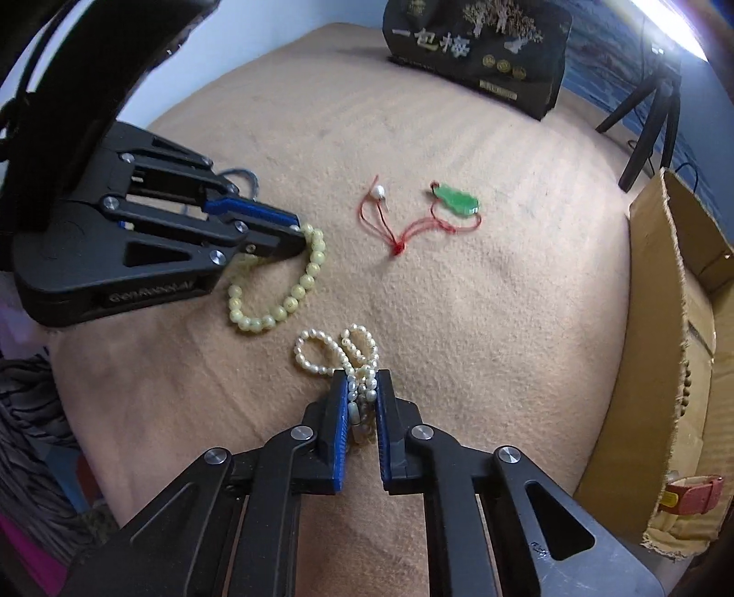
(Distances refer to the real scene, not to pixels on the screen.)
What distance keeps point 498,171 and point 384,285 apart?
0.432ft

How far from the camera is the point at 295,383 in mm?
131

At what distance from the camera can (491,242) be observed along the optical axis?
0.500 ft

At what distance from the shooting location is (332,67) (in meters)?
0.281

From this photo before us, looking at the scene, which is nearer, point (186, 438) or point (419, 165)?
point (186, 438)

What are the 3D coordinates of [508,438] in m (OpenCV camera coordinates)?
(0.070, 0.063, 0.111)

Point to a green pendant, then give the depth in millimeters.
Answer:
(457, 200), 163 millimeters

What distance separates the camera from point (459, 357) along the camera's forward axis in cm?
12.9

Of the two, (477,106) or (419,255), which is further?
(477,106)

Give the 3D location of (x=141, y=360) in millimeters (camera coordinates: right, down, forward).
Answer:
(-144, 36, 141)

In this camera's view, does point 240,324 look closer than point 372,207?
Yes

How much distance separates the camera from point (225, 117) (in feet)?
0.803

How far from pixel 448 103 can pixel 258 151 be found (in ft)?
0.632

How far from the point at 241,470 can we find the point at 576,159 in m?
0.333

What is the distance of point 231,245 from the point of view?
0.111m

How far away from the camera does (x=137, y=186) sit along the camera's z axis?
9.4cm

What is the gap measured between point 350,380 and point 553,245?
0.493ft

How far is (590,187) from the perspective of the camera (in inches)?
6.79

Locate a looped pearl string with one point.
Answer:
[317, 352]
